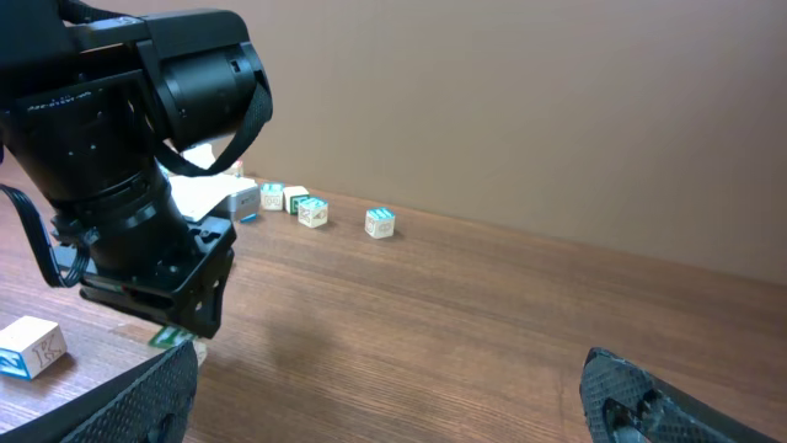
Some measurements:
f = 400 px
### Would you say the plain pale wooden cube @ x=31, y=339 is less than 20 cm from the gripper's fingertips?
no

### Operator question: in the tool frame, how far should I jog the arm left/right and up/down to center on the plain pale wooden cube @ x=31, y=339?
26.1 cm to the left / 12.7 cm down

